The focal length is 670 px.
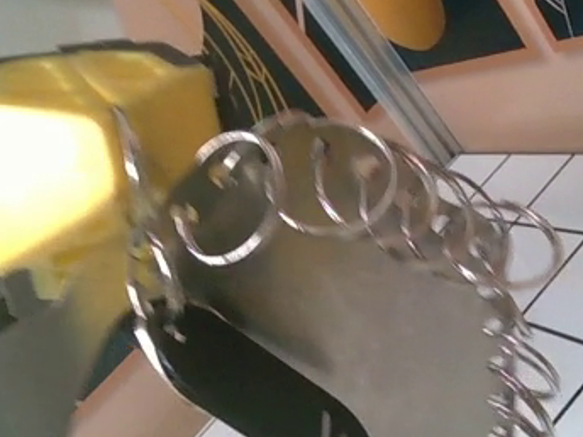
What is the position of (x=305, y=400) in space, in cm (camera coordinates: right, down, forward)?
(0.3, 3.3, 11.7)

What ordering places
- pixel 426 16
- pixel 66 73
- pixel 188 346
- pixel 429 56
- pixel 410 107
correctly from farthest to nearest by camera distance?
pixel 410 107 > pixel 429 56 > pixel 426 16 > pixel 66 73 > pixel 188 346

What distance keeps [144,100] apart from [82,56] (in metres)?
0.049

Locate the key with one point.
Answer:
(272, 400)

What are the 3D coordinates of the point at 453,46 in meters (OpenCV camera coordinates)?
(0.178, -0.187, 0.745)

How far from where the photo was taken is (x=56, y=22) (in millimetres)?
186

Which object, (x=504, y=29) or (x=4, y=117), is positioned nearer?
(x=4, y=117)

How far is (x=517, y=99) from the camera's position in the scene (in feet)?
2.361

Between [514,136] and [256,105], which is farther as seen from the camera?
[256,105]

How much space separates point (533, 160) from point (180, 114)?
0.656 m

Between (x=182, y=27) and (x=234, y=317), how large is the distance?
0.721 metres

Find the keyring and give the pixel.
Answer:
[466, 265]

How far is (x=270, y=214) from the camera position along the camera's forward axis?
117mm

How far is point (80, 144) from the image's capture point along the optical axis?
0.383ft

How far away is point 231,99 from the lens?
817 mm

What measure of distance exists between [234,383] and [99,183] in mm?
41

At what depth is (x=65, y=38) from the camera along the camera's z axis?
0.186m

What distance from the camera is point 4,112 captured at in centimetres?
12.2

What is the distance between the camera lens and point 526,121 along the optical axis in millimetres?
734
